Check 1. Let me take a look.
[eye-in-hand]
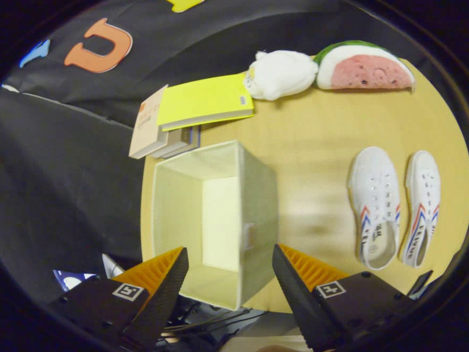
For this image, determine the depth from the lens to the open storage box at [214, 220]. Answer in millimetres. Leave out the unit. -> 397
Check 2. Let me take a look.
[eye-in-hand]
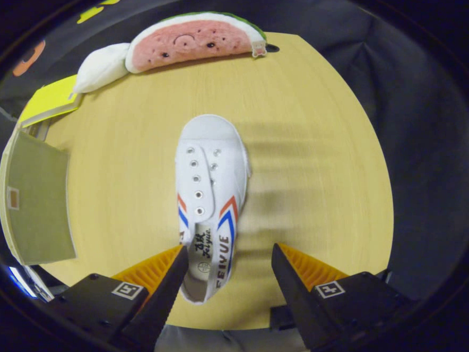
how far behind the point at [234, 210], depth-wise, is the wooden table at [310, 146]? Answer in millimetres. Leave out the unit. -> 54
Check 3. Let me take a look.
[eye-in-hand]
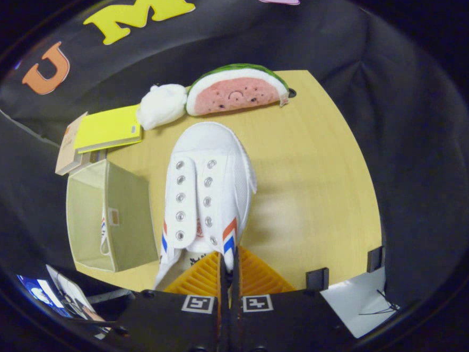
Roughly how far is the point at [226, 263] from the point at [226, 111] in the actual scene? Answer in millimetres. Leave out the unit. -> 493
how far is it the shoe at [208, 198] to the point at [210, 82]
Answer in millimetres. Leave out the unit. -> 386
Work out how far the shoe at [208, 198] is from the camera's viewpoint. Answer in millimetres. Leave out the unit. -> 134
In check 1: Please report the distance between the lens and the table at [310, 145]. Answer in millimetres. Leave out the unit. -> 338
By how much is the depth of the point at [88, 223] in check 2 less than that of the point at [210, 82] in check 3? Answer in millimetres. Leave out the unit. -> 171
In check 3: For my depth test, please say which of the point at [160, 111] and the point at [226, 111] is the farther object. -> point at [226, 111]
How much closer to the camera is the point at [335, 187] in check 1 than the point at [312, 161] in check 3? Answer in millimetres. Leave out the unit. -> 107
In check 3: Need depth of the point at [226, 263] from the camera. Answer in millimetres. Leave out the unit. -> 115
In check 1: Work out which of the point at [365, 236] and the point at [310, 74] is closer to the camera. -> point at [365, 236]
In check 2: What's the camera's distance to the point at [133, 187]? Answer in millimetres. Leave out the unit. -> 219
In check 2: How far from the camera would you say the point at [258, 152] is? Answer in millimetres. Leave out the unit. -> 220
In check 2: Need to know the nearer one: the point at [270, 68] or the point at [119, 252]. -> point at [119, 252]
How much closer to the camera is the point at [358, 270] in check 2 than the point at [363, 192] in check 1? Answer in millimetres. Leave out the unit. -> 81
